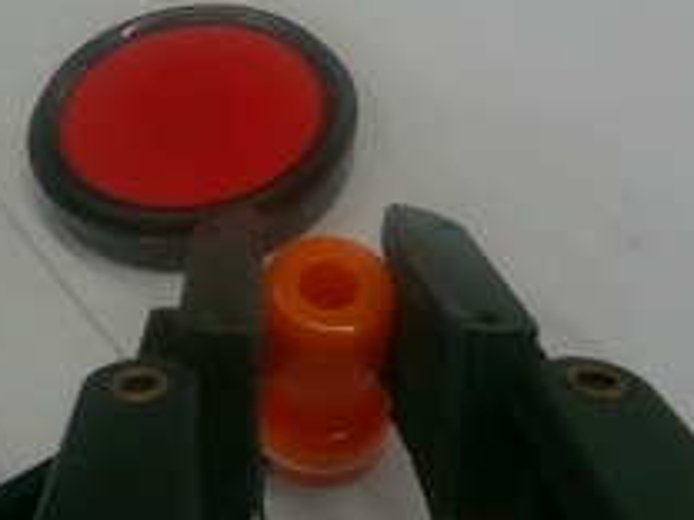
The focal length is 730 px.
1. The orange stamp at (321,338) is how far from the camera?
Approx. 84 mm
2. Could you estimate how far the spot at pixel (405,475) is from the camera?
Approx. 118 mm
3. Need the closer of the spot at pixel (21,258) and the spot at pixel (375,431) to the camera.
The spot at pixel (375,431)
